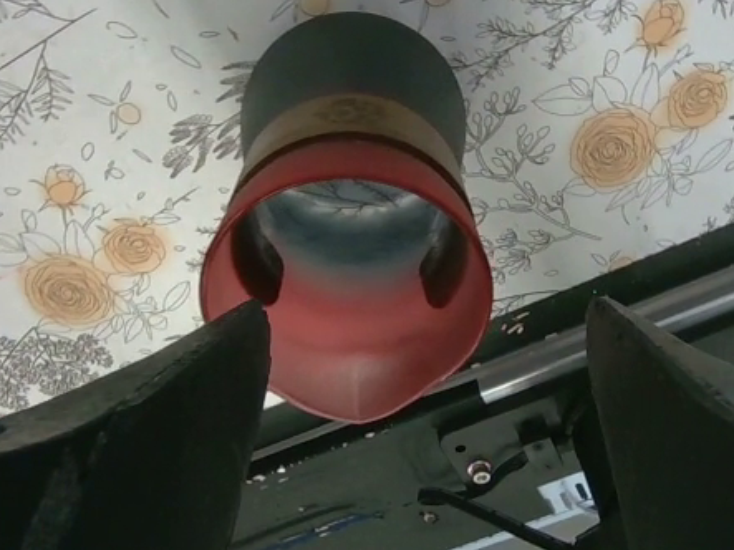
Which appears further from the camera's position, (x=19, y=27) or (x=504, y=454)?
(x=504, y=454)

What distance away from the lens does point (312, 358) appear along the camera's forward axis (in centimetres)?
19.5

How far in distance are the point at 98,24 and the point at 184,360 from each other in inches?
7.64

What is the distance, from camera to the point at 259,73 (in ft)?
0.827

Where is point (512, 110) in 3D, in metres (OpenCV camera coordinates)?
(0.063, -0.071, 0.270)

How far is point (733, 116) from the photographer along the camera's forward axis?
0.271m

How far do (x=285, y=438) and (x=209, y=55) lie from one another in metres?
0.220

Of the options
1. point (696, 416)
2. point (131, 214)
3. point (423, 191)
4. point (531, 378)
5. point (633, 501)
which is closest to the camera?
point (696, 416)

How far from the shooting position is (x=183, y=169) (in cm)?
28.5

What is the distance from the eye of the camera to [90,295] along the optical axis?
32.2cm

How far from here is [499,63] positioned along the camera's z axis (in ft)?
0.849

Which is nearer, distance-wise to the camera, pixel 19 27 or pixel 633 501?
pixel 633 501

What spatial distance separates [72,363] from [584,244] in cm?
26.2

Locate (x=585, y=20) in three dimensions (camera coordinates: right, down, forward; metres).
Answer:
(0.088, -0.103, 0.249)

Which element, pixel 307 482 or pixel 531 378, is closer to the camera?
pixel 531 378

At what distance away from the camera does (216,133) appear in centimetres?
27.6

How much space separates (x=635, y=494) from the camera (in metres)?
0.113

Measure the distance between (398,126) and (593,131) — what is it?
0.450 ft

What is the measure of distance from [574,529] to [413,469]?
0.126 metres

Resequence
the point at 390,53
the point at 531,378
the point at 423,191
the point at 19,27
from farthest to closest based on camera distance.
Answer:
the point at 531,378 > the point at 19,27 > the point at 390,53 > the point at 423,191

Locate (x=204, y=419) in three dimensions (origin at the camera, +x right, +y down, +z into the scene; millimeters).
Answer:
(-26, 24, 112)

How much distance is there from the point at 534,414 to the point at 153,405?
29.3 centimetres

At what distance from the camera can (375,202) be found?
28.8cm
